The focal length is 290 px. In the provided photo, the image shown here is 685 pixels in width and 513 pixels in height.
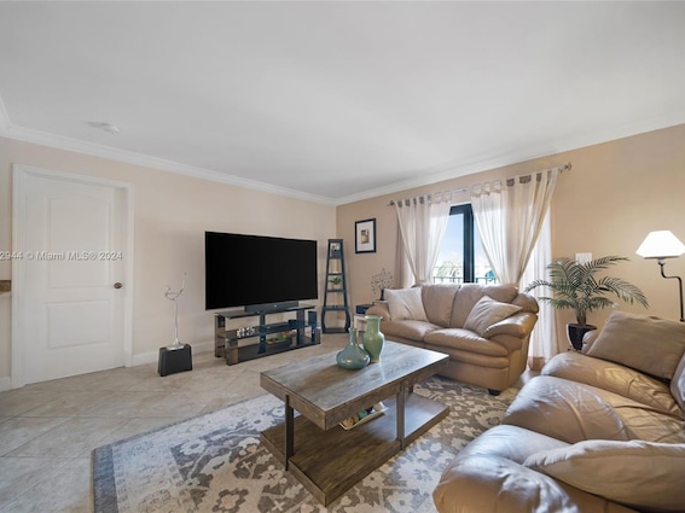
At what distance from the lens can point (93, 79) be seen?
6.78ft

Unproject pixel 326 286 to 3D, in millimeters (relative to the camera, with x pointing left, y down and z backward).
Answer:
(260, 526, -5008)

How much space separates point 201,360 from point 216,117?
2749 millimetres

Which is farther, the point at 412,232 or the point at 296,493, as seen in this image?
the point at 412,232

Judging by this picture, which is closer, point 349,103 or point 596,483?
point 596,483

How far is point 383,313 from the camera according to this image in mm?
3464

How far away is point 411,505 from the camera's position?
4.50 ft

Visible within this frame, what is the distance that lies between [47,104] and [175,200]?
4.70ft

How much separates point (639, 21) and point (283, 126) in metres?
2.46

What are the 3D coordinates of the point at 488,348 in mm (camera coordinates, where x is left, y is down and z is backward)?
(-1300, 813, -2484)

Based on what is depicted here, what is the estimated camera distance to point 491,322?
107 inches

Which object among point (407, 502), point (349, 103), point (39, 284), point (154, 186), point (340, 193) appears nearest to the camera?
point (407, 502)

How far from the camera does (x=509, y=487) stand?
2.41ft

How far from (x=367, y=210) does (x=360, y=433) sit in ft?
12.2

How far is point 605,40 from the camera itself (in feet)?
5.30

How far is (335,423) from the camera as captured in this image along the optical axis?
1.43m

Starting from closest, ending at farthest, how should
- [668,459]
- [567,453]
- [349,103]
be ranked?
1. [668,459]
2. [567,453]
3. [349,103]

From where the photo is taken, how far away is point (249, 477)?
5.20 feet

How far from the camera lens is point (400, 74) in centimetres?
194

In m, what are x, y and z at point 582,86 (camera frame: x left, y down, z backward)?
(-1.77, -1.25, -2.04)

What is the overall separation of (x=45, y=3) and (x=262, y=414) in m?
2.75

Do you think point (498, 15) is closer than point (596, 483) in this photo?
No

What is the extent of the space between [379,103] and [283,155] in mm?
1458
